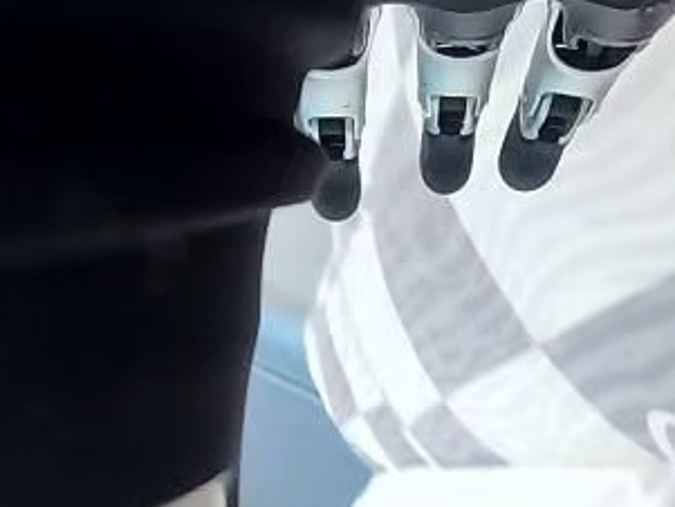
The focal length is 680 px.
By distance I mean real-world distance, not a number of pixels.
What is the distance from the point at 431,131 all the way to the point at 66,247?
13.7 cm

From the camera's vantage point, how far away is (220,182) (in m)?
0.057

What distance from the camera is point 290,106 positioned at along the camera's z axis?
0.065m

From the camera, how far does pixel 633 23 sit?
0.371 ft

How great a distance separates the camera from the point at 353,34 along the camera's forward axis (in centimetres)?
6.9

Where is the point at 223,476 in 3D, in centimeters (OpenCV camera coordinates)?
(-1.2, 2.3, 6.7)

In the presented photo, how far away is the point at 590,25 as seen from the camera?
0.387 ft

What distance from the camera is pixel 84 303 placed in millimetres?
54

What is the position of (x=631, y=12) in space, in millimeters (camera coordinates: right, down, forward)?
(47, -38, 110)

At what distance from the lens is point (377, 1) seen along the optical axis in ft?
0.314

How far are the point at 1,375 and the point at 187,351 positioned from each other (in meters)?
0.015

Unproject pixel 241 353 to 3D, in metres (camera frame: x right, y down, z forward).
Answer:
(-0.009, 0.010, 0.066)

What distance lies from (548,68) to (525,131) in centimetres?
2.8

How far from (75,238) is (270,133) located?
0.019 meters

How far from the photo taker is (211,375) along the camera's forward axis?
6.2cm

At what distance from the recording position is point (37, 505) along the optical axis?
59mm
